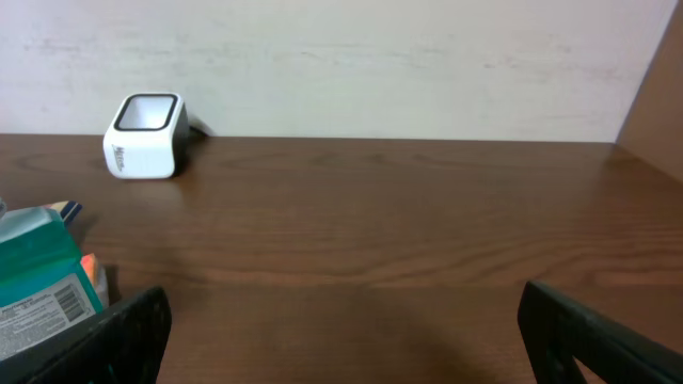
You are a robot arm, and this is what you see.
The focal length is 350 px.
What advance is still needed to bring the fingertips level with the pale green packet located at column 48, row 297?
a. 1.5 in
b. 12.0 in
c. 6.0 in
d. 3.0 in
d.
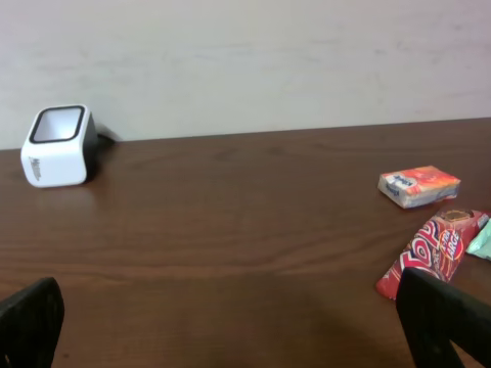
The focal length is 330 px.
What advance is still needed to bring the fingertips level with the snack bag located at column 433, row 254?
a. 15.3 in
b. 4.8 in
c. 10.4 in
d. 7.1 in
d.
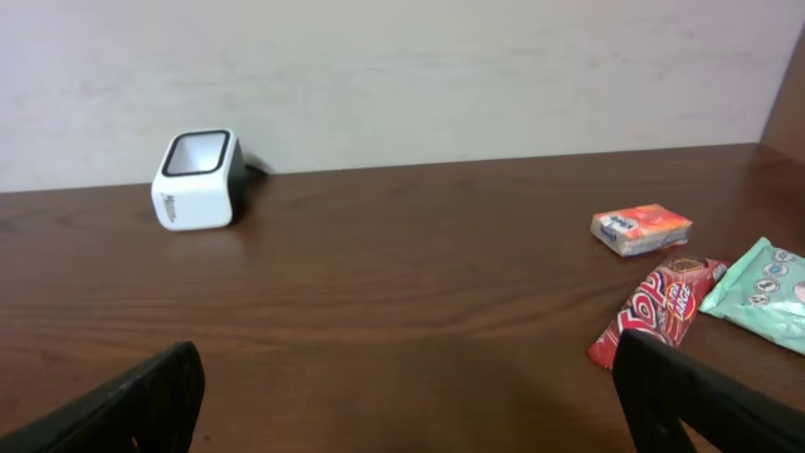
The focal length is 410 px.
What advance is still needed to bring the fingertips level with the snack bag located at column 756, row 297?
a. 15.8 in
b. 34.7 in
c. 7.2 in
c.
